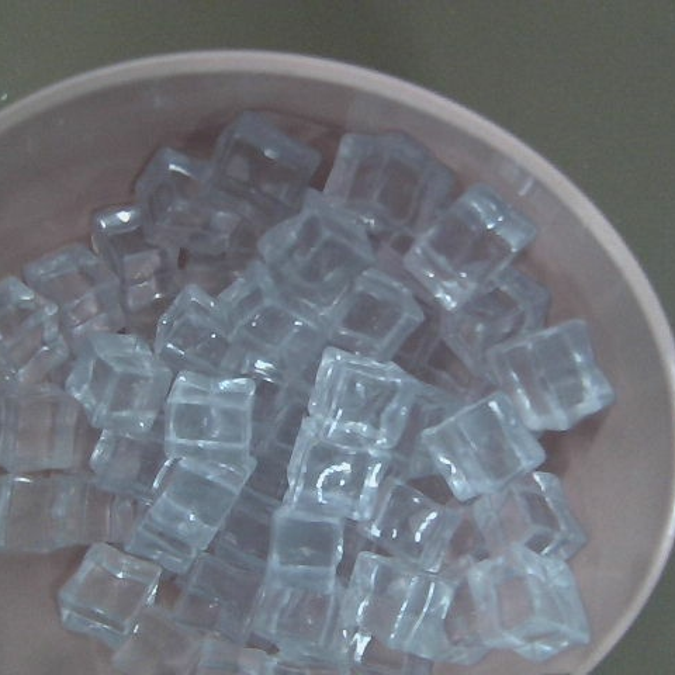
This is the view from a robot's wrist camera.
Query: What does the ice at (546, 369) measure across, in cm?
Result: 2.4 centimetres.
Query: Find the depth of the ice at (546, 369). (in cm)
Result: 17.2 centimetres.
